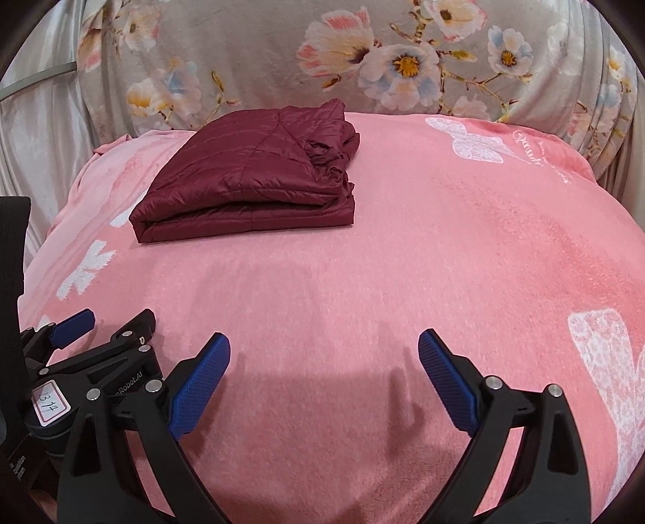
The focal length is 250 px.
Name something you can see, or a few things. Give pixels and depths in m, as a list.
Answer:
- grey floral cloth (363, 60): 0.427 m

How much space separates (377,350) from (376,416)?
0.138 ft

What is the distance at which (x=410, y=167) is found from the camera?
12.78 inches

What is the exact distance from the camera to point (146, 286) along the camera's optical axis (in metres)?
0.190

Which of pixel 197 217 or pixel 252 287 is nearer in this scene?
pixel 252 287

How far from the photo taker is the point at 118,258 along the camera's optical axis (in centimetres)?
22.4

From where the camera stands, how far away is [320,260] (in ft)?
0.661

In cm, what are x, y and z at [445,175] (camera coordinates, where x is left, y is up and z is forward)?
(-17.3, 12.1, 30.4)

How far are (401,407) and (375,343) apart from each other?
44 millimetres

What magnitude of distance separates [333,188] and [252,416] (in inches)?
7.02

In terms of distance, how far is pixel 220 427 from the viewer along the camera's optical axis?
0.363 feet

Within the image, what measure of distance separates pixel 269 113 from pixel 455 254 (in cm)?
33.2

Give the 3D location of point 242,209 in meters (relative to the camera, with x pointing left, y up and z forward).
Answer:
(0.075, 0.049, 0.223)

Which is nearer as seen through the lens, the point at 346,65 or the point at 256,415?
the point at 256,415

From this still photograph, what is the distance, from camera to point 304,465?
0.315 ft

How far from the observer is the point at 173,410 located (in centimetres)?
5.7

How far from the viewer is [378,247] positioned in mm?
208

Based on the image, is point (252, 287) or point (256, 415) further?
point (252, 287)
